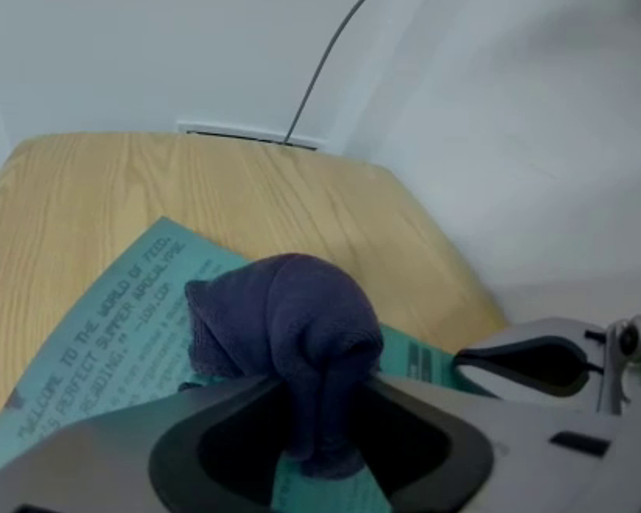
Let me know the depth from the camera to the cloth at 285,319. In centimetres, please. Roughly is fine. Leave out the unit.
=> 9
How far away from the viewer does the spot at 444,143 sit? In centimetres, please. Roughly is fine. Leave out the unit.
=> 39
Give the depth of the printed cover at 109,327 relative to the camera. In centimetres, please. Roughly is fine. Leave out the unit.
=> 8
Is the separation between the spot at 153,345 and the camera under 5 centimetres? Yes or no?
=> No.
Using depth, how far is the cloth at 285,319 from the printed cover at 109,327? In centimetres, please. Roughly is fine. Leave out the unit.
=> 8
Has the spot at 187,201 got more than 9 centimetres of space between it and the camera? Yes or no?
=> Yes.
